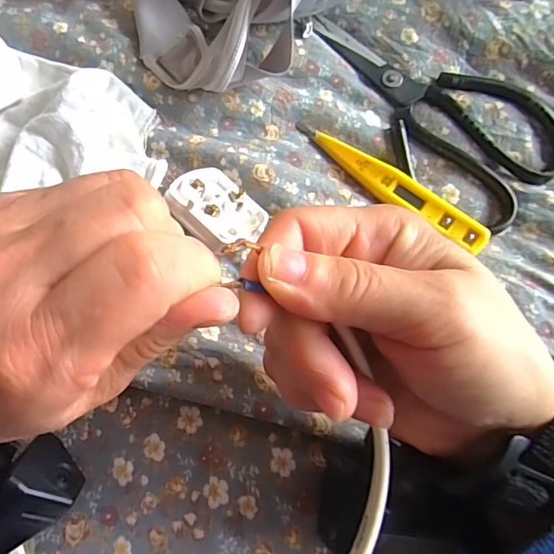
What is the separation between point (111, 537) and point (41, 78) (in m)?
0.267

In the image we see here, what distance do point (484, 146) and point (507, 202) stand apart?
1.48 inches

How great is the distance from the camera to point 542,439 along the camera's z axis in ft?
0.536

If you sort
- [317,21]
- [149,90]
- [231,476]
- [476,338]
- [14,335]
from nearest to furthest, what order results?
[14,335], [476,338], [231,476], [149,90], [317,21]

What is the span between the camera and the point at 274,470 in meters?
0.221

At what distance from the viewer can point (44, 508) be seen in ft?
0.604

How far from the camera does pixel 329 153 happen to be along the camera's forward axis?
0.920 feet

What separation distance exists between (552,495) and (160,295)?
153 mm

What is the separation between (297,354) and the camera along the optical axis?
0.151 metres

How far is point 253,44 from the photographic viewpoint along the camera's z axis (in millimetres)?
287

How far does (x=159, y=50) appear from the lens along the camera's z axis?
274mm

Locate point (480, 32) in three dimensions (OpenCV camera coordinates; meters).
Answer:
(0.126, -0.154, 0.300)

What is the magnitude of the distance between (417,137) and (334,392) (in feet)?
0.658

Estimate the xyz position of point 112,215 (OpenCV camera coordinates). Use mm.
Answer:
(-43, -16, 116)

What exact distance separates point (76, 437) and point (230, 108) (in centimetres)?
20.4

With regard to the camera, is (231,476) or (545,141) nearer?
(231,476)

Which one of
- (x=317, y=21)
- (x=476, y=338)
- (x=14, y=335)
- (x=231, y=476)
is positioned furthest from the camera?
(x=317, y=21)

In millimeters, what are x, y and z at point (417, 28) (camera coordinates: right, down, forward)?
(87, -159, 302)

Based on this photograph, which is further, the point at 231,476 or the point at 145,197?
the point at 231,476

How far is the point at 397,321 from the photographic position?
5.62 inches

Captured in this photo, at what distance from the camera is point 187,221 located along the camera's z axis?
0.234 metres

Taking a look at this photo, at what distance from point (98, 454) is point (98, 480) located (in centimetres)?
1.2
